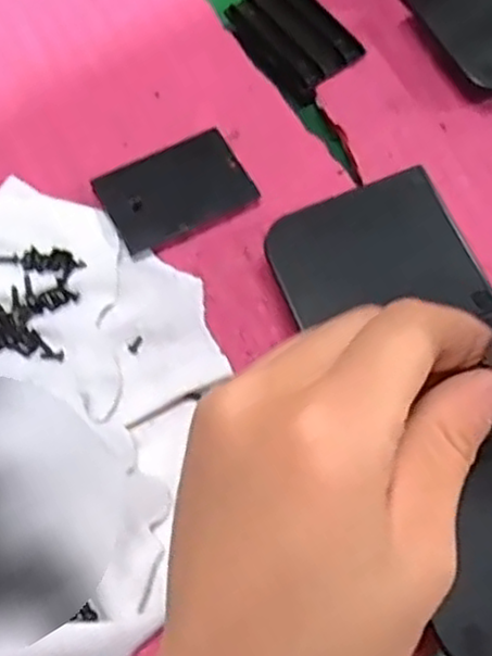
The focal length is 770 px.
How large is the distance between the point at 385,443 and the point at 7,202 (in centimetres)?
18.3

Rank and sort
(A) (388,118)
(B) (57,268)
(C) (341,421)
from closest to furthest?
(C) (341,421) < (B) (57,268) < (A) (388,118)

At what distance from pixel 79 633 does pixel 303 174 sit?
18.4 centimetres

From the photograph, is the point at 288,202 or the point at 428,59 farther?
the point at 428,59

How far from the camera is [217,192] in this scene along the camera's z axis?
0.294 m

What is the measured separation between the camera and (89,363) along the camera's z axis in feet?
0.871

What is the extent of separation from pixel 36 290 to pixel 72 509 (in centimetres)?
7.9

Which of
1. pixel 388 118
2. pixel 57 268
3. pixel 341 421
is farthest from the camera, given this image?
pixel 388 118

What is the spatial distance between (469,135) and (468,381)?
15.5 cm

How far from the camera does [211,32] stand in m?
0.328

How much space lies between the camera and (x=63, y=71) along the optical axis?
0.315 meters

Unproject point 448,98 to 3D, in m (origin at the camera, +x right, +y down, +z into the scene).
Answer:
(0.085, -0.097, 0.327)

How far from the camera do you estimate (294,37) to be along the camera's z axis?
12.80 inches

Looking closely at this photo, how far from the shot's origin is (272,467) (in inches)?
6.70

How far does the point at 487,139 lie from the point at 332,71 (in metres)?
0.070

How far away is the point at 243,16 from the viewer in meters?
0.329

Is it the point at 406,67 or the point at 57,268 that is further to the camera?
the point at 406,67

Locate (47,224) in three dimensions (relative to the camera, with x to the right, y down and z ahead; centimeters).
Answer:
(-7.4, -3.9, 28.4)

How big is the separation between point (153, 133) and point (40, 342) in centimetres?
9.7

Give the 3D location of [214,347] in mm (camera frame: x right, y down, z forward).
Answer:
(-11, 7, 273)

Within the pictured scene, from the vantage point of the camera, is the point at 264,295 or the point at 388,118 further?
the point at 388,118

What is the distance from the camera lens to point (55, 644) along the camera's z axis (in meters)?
0.232

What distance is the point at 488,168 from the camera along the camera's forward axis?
316 millimetres
